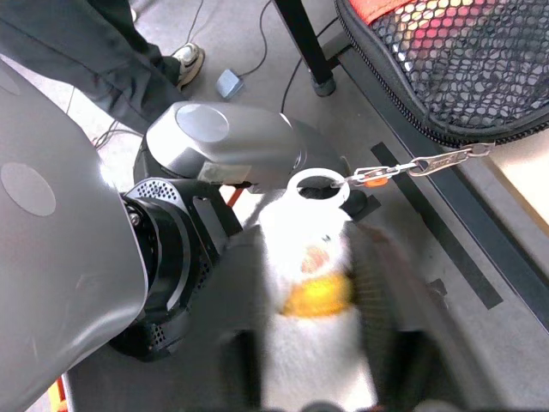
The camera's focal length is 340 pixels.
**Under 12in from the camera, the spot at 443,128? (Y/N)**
Y

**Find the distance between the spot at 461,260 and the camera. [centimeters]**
76.8cm

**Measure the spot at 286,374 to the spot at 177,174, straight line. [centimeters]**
27.9cm

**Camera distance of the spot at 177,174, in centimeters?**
33.3cm

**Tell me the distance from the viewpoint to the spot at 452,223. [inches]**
30.9in

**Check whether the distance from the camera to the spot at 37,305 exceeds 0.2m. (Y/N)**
N

